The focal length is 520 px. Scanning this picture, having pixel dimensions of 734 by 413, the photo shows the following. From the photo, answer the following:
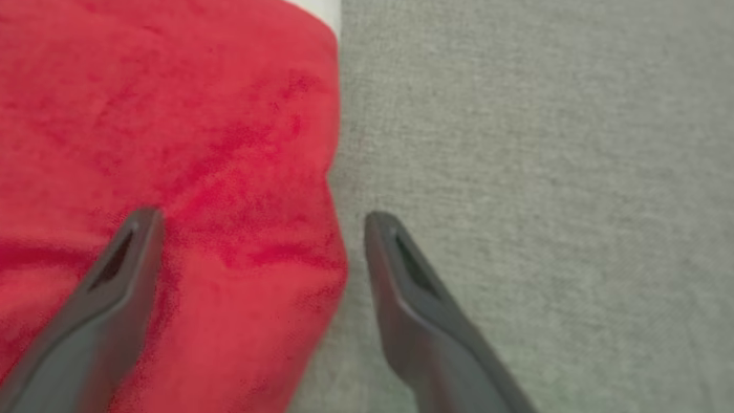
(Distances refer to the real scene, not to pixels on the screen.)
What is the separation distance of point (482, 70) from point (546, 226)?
0.197 feet

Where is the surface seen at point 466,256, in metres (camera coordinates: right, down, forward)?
(0.022, 0.012, 0.124)

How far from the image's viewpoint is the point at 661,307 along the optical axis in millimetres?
124

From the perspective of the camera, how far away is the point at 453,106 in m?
0.156

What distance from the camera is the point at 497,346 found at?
0.111 m

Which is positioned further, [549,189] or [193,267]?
[549,189]

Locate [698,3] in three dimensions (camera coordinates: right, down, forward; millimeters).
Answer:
(122, -76, 217)

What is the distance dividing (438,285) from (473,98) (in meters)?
0.083

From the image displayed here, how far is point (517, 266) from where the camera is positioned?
12.4 centimetres

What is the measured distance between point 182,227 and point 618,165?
0.116 metres

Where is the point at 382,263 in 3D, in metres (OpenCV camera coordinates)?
(0.002, 0.011, 0.099)

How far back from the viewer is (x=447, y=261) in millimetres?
121

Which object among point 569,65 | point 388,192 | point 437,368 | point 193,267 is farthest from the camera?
point 569,65

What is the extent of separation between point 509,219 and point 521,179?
1.4cm

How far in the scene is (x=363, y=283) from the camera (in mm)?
114

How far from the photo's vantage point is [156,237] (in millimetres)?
95

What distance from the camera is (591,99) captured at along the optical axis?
6.58 inches

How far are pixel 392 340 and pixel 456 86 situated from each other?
0.096 meters

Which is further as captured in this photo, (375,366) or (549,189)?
(549,189)

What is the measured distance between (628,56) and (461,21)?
0.179 feet

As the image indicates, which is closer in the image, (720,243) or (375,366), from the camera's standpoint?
(375,366)

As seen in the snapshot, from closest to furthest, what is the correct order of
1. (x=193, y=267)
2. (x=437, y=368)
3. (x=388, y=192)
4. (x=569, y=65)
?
(x=437, y=368)
(x=193, y=267)
(x=388, y=192)
(x=569, y=65)

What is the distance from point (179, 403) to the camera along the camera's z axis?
8.3cm
